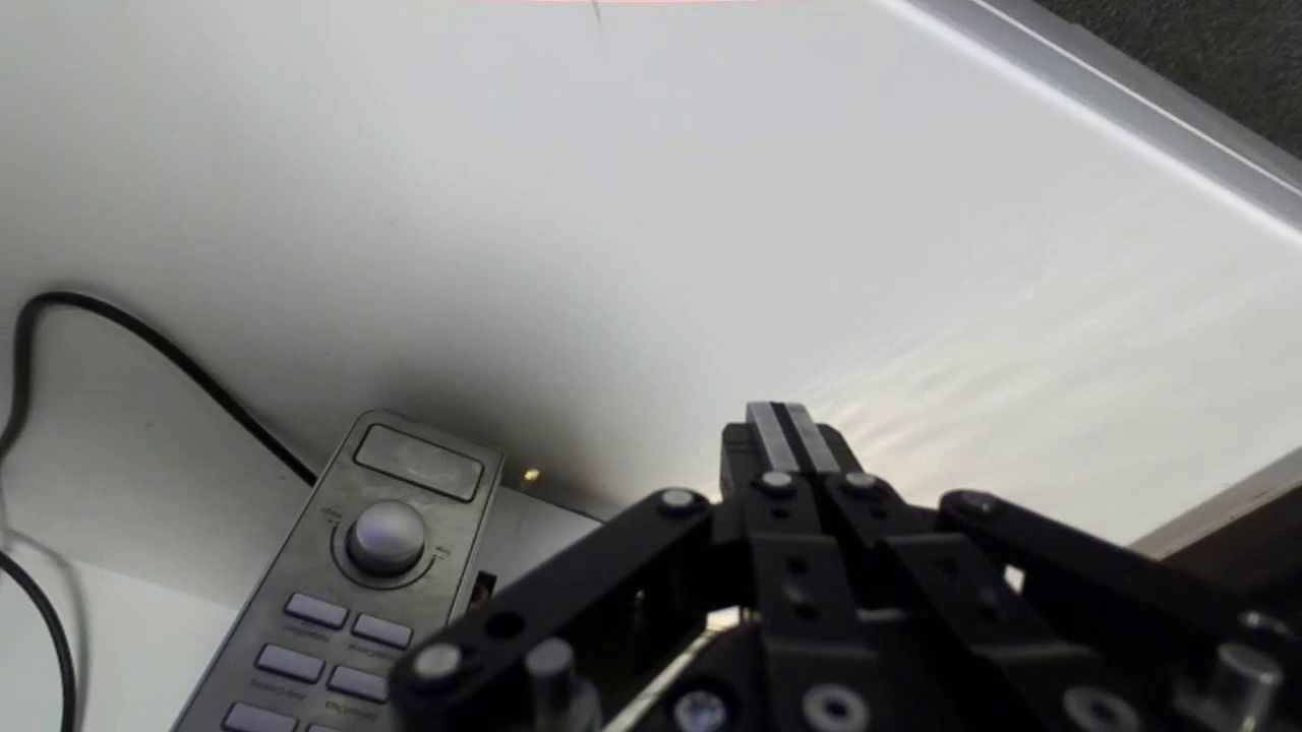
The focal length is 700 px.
Please check if the round knob's width goes beyond 50 mm. (yes/no)
Answer:
No.
Report the point-to-point distance between the panel seen at (304, 568) and the round knob seen at (388, 538).
Answer:
34 mm.
How far is the round knob from where the picture was taken?
Answer:
302 mm.
